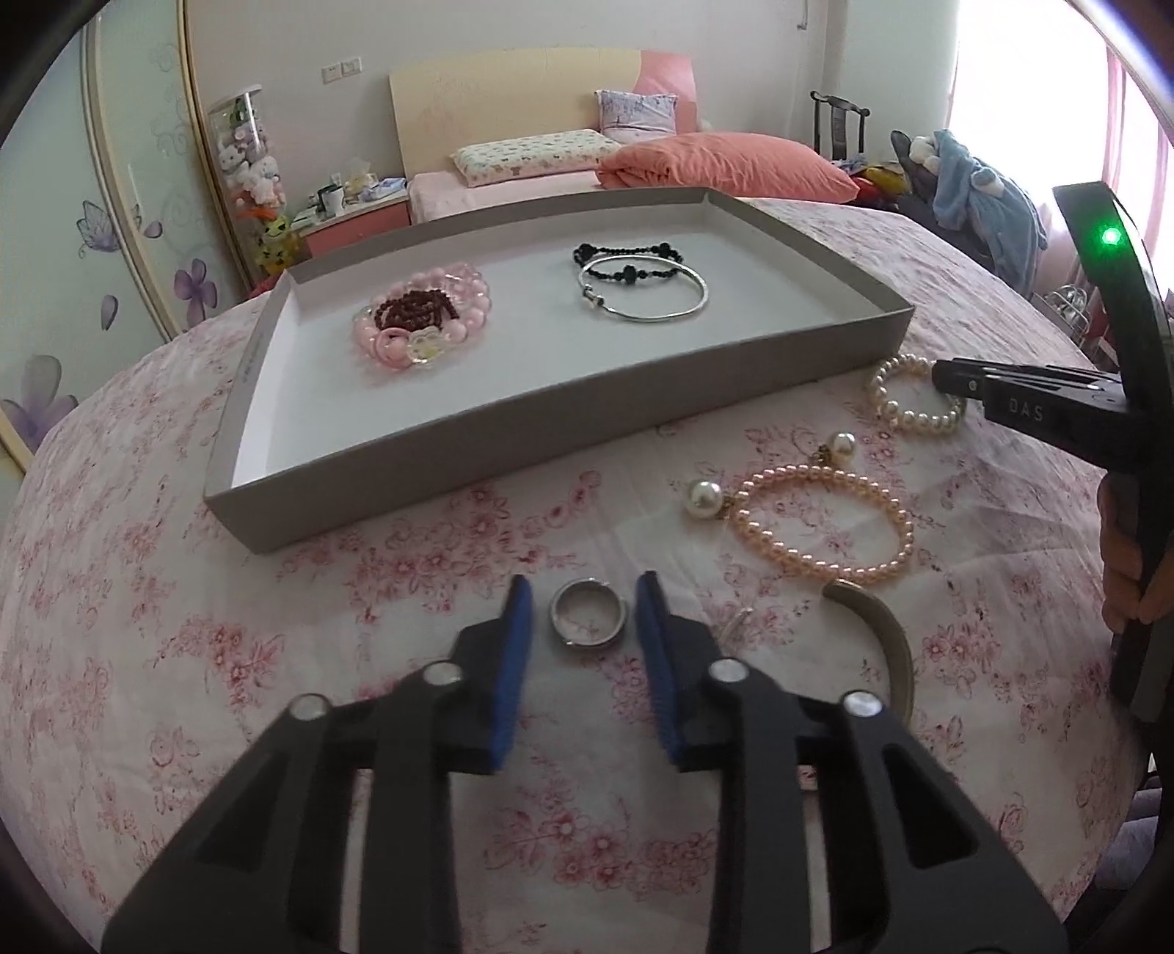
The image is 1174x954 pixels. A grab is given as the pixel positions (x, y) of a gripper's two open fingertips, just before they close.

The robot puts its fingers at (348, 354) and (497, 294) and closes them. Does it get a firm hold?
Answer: Yes

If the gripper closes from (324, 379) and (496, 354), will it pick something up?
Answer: No

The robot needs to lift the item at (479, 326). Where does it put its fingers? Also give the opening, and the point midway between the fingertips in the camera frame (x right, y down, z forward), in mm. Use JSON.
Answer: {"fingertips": [[344, 347], [499, 297]], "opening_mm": 90, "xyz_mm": [-88, -86, 222]}

